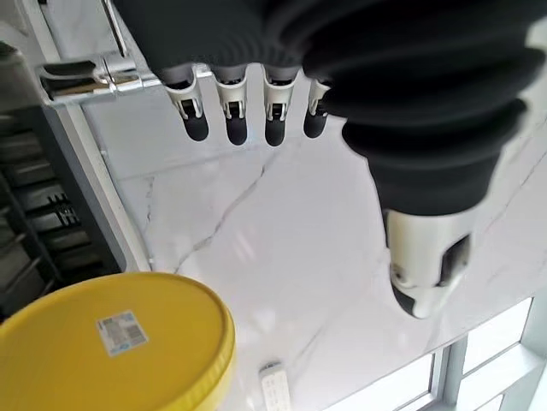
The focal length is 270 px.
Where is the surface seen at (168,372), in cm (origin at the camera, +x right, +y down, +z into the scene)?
(-7.1, 9.7, 17.3)

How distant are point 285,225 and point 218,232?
14.4cm

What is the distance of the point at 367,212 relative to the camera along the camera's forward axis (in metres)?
0.651

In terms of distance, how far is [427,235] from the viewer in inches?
2.62

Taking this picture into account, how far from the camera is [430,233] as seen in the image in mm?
66

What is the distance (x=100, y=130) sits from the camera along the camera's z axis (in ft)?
1.355

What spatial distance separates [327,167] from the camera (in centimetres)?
57.9

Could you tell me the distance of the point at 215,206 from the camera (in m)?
0.509

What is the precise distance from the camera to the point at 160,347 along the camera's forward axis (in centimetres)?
19.3

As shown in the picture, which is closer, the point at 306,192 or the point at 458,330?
the point at 306,192

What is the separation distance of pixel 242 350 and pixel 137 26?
0.645 metres

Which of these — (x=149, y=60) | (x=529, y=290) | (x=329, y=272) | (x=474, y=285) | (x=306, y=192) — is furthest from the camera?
(x=529, y=290)

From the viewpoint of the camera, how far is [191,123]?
14.8 centimetres

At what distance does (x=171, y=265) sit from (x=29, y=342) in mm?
322

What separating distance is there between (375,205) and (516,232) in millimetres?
581

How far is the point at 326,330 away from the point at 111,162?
1.983 ft

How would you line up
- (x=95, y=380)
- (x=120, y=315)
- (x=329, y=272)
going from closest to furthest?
1. (x=95, y=380)
2. (x=120, y=315)
3. (x=329, y=272)

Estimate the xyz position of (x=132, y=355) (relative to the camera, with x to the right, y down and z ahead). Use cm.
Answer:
(-10.0, 9.1, 18.2)

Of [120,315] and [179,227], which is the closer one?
[120,315]

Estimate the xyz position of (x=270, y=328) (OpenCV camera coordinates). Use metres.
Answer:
(-0.021, 0.250, 0.625)

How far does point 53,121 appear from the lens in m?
0.267

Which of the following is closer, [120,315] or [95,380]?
[95,380]

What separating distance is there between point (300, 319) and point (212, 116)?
1.616 ft
